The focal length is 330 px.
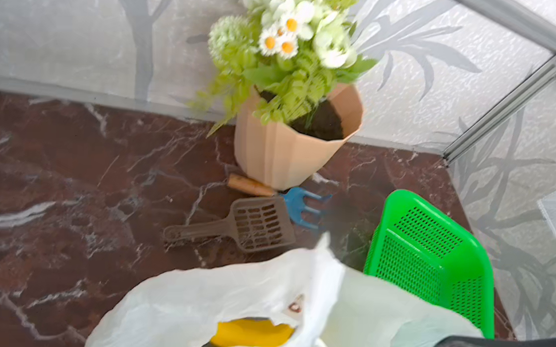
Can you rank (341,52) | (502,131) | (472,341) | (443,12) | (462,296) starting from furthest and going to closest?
(502,131)
(462,296)
(443,12)
(341,52)
(472,341)

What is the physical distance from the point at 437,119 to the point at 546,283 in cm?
45.4

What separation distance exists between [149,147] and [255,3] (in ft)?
0.964

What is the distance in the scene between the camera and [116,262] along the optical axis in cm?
49.3

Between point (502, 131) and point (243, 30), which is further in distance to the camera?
point (502, 131)

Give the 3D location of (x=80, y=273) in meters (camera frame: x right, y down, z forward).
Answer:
(-0.244, 0.120, 0.474)

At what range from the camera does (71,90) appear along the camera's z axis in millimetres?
604

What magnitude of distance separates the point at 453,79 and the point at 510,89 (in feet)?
0.633

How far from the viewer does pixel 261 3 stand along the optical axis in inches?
16.35

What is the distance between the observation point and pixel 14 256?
18.23 inches

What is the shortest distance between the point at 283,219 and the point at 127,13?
0.369 metres

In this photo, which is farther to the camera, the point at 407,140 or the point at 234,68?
the point at 407,140

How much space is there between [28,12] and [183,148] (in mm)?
250

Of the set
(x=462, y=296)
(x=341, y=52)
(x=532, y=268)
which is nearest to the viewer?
(x=341, y=52)

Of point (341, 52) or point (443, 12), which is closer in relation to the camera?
point (341, 52)

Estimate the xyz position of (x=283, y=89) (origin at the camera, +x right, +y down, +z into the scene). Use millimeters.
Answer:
(10, -91, 400)

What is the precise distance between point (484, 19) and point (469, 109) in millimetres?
271

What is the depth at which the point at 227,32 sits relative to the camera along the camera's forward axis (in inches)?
16.16

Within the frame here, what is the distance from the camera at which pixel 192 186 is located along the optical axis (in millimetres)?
587

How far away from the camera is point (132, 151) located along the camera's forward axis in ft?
1.913

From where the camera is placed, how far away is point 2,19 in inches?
20.59

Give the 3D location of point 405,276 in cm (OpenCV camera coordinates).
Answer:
(26.0, 19.6, 63.5)

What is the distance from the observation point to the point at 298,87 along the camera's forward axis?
0.354m
